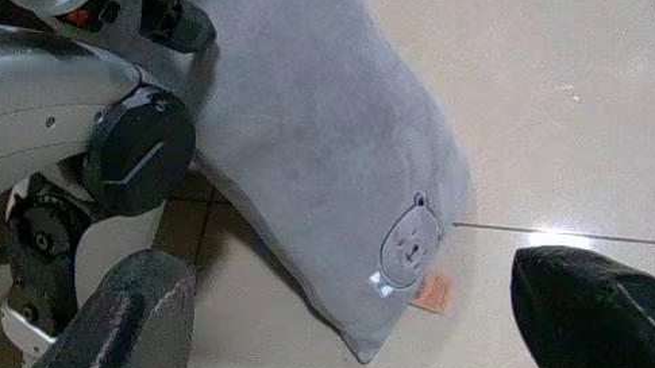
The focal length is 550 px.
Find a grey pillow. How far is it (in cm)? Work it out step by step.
Position in the image: (324, 139)
Edge pixels: (207, 176), (380, 33)
Size in the image = sqrt((380 - 207)^2 + (176 - 33)^2) = 224 px
Actual size: about 18.1 cm
Depth = focal length * actual size / size in the image = 550 * 18.1 / 224 = 44.4 cm
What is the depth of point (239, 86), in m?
0.372
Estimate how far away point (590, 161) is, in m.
0.614
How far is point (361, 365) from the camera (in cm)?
51.7
